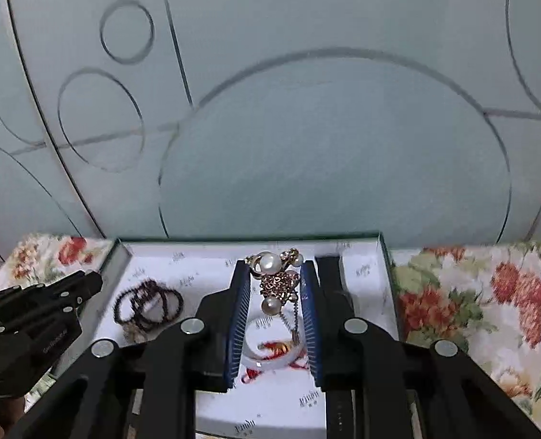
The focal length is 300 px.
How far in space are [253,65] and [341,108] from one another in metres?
0.093

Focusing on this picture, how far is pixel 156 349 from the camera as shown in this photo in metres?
0.070

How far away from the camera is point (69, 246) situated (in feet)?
1.333

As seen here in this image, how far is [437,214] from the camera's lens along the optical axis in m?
0.327

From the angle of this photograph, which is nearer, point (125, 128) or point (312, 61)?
point (312, 61)

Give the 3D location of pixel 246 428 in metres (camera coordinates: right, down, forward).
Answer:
(-0.020, 0.174, 0.200)

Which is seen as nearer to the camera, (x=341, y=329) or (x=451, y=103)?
(x=341, y=329)

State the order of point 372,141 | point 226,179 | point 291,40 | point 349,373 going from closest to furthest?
point 349,373 < point 291,40 < point 372,141 < point 226,179

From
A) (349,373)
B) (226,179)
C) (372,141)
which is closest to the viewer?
(349,373)

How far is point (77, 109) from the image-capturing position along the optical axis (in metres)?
0.302

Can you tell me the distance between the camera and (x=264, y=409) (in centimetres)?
21.2

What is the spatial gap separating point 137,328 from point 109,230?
0.237m

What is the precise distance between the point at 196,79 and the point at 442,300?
13.24 inches

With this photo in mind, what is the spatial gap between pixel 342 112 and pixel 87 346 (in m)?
0.372

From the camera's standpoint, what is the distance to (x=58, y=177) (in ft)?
1.287

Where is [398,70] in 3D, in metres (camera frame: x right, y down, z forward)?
(0.117, -0.135, 0.227)

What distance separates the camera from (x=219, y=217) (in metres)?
0.386

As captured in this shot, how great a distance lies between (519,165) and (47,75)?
611mm

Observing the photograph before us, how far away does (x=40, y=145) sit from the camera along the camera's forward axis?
0.352 metres

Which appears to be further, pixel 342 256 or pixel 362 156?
pixel 342 256

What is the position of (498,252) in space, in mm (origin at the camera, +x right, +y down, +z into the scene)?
(278, 46, 281)

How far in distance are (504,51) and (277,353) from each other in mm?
358

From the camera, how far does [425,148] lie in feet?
0.900
